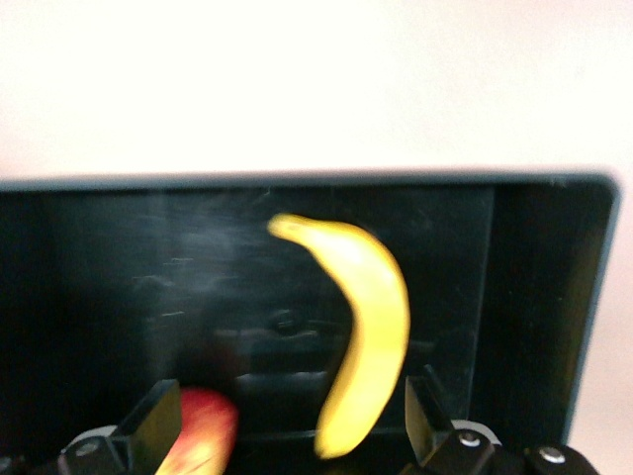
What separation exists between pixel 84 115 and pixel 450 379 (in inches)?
12.92

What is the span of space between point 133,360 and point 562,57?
369 mm

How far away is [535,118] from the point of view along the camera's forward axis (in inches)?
10.11

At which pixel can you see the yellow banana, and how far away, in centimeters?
(371,327), 25.9 centimeters

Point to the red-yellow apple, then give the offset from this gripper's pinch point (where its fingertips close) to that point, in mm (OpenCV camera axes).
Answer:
(204, 435), offset (-68, 69, 93)

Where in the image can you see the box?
[534, 297]

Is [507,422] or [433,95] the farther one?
[507,422]

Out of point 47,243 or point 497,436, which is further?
point 497,436

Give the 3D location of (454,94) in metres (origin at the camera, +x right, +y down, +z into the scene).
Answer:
(0.088, -0.096, 0.250)

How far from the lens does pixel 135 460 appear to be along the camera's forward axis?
0.090 m

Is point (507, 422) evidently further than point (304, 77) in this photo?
Yes

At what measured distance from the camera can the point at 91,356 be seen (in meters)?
0.285

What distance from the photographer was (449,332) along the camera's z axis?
299mm

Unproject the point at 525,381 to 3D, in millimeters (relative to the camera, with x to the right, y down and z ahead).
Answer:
(137, 93, 253)

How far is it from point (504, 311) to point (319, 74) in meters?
0.204

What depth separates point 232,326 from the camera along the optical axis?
288mm

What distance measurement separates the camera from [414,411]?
0.133 meters

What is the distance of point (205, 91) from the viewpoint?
0.240 m

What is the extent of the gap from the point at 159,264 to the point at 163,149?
0.080 meters

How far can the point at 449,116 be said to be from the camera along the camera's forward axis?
0.253 m
